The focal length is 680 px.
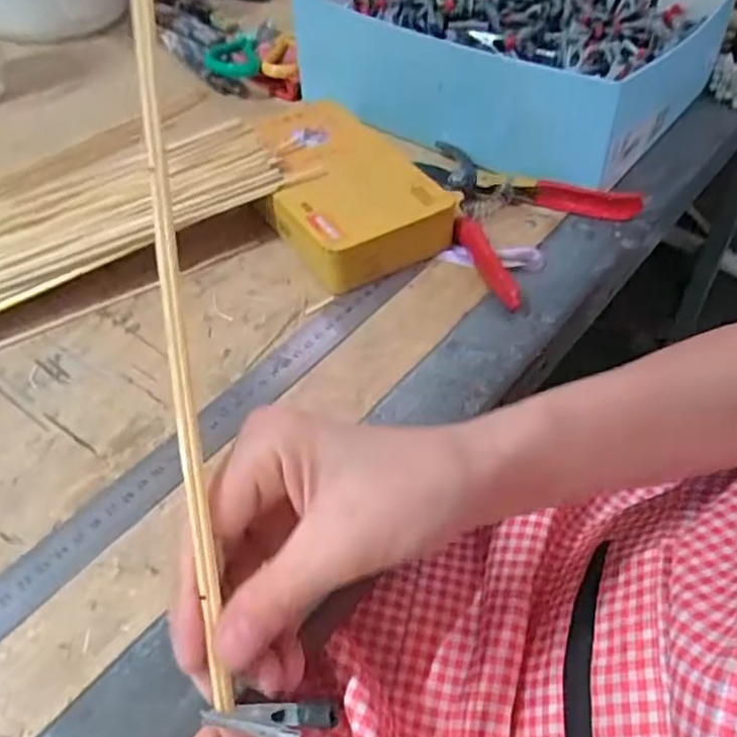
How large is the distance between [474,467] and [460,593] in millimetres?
194

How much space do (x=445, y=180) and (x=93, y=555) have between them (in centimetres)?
36.3

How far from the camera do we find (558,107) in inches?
19.60

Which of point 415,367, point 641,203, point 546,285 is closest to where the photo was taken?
point 415,367

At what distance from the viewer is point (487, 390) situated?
412 mm

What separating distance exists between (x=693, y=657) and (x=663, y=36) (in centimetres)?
56.9

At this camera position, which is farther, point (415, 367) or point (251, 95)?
point (251, 95)

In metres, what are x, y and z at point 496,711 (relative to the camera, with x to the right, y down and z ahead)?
(0.068, 0.179, 0.347)

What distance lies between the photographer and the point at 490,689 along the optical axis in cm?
35.6

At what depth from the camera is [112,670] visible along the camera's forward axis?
0.309m

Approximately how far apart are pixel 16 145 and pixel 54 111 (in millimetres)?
49

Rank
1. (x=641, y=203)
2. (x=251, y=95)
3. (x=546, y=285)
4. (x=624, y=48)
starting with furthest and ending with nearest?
(x=251, y=95) → (x=624, y=48) → (x=641, y=203) → (x=546, y=285)

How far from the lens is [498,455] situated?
0.854 ft

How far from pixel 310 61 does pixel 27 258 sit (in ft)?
0.940

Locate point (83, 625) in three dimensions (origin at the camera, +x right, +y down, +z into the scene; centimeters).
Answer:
(-13.1, 11.9, 32.7)

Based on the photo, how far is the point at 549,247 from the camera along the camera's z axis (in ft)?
1.609

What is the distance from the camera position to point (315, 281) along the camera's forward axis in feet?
1.552

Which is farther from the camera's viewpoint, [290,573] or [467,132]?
[467,132]

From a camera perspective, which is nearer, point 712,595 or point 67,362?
point 712,595

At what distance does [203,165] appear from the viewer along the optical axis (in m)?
0.499

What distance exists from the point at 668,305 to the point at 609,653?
0.841 meters

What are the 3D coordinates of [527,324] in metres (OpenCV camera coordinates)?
(0.107, -0.030, 0.448)

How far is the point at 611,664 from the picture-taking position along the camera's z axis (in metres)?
0.323
